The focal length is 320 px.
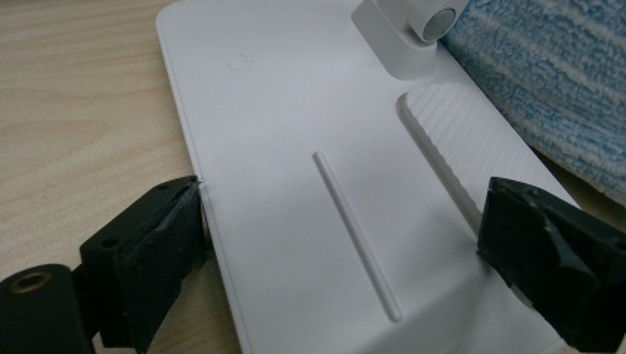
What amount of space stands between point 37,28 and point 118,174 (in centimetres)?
8.3

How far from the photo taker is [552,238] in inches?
2.63

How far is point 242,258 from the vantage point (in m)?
0.08

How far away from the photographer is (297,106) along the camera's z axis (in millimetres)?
108

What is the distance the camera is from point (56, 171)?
103 millimetres

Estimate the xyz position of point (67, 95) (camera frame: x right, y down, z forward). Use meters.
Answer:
(-0.091, -0.031, 0.118)

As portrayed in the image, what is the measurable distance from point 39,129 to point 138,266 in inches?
3.38

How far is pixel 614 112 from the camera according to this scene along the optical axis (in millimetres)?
110

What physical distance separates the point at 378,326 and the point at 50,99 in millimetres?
135

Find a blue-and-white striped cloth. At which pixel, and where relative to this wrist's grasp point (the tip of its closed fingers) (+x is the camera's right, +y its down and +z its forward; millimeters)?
[545,73], offset (77, -46, 5)

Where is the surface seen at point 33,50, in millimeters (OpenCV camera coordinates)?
(-110, -50, 126)

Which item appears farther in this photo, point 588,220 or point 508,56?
point 508,56

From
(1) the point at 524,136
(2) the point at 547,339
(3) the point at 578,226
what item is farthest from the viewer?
(1) the point at 524,136

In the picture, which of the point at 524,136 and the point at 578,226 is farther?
the point at 524,136

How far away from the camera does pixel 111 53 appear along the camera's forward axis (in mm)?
133

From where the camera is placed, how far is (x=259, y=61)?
0.12 meters

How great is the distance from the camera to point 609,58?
0.10 m

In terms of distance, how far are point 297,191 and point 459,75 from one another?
97mm
